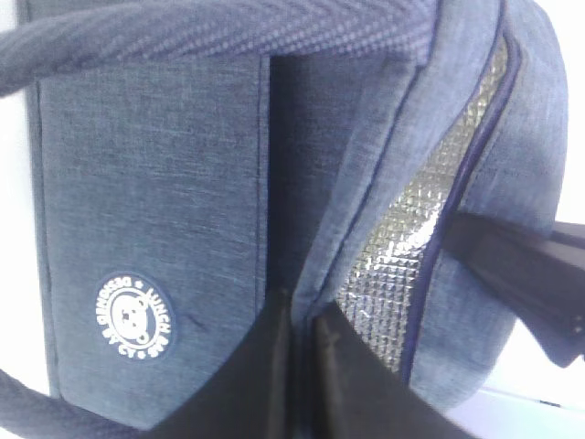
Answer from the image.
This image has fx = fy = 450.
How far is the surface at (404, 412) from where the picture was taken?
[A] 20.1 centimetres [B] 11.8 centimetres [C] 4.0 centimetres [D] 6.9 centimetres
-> D
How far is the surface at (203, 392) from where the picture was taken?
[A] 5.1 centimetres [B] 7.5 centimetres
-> B
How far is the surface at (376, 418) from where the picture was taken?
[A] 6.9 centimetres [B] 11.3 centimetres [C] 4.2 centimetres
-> A
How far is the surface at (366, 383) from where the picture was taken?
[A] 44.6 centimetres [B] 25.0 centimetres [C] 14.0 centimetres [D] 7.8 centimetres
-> D
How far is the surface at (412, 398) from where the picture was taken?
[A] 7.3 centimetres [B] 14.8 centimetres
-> A
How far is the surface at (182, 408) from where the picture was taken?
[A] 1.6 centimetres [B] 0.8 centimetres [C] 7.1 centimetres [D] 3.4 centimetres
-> C
